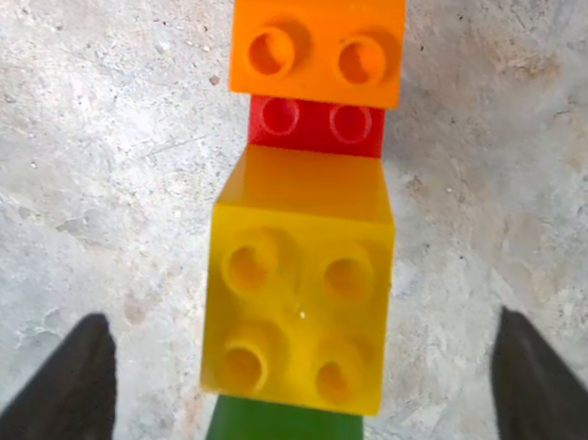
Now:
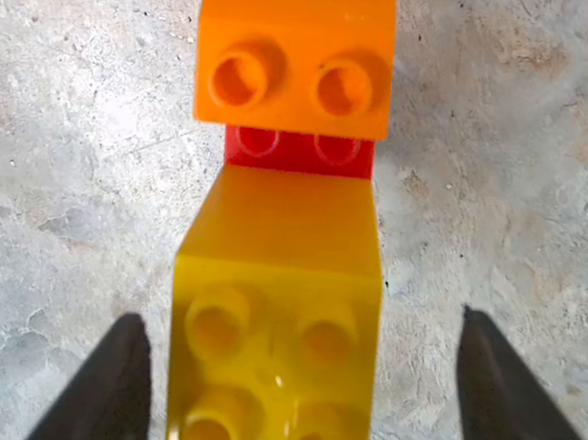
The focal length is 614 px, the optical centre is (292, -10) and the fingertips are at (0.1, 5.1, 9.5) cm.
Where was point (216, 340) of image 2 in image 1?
[248, 277]
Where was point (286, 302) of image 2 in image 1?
[310, 244]
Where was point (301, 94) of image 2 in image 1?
[324, 65]
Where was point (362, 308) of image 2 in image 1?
[377, 251]
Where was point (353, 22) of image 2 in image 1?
[369, 5]
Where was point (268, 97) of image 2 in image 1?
[295, 69]
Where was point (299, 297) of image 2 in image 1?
[321, 240]
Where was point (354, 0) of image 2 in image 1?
out of view
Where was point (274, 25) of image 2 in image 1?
[300, 7]
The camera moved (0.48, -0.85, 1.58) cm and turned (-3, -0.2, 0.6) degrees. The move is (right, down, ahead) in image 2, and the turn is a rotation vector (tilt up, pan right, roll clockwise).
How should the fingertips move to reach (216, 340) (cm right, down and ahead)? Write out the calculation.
In image 1: (248, 277)
Lens distortion: small
Without the rotation = (248, 277) rotated by (3, 0.2, -0.6) degrees = (254, 239)
Disparity in y = 239 - 340 = -101 px
Pixels from centre = 239 - (-10) = 249 px
Depth = (focal length * move down - pixels from centre * move ahead) / disparity = (614 * (-0.85) - 249 * 1.58) / (-101) = (-521.9 - 393.42) / (-101) = -915.32 / (-101) = 9.1 cm
Right of the camera: about -1.1 cm
Down from the camera: about 4.8 cm
Offset = (right, down, depth) - fingertips = (-1.1, 4.8, 9.1) - (0.1, 5.1, 9.5) = (-1.2, -0.3, -0.4) cm
Would closing now pinch that exact spot? yes
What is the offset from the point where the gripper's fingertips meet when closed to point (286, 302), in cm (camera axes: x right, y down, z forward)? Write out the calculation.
In image 1: (310, 244)
Lens distortion: small
Without the rotation = (310, 244) rotated by (3, 0.2, -0.6) degrees = (314, 207)
Disparity in y = 207 - 302 = -95 px
Pixels from centre = 207 - (-10) = 217 px
Depth = (focal length * move down - pixels from centre * move ahead) / disparity = (614 * (-0.85) - 217 * 1.58) / (-95) = (-521.9 - 342.86) / (-95) = -864.76 / (-95) = 9.1 cm
Right of the camera: about -0.1 cm
Down from the camera: about 4.3 cm
Offset = (right, down, depth) - fingertips = (-0.1, 4.3, 9.1) - (0.1, 5.1, 9.5) = (-0.2, -0.8, -0.4) cm
Would closing now pinch that exact spot? yes
